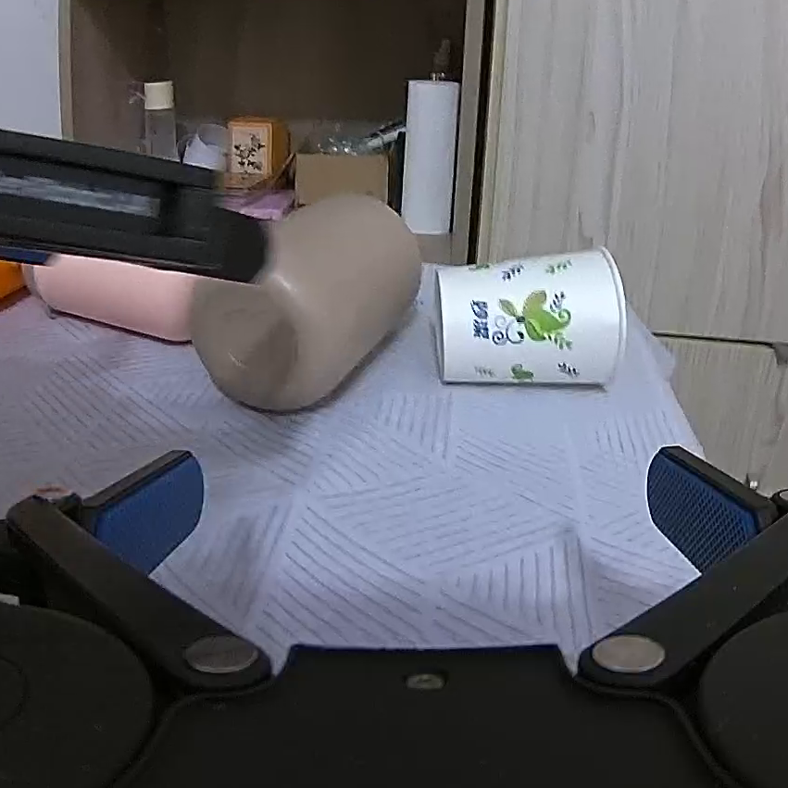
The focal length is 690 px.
[request] If this image were projected onto a thin screen and watched from behind the screen, would the taupe cup at (307, 298) appear to the left or right of the white cup at (528, 316)?
[reply] Right
[request] Suppose the taupe cup at (307, 298) is dragged straight away from the white cup at (528, 316). Which way does it move in the camera's view, left or right?
[reply] Left
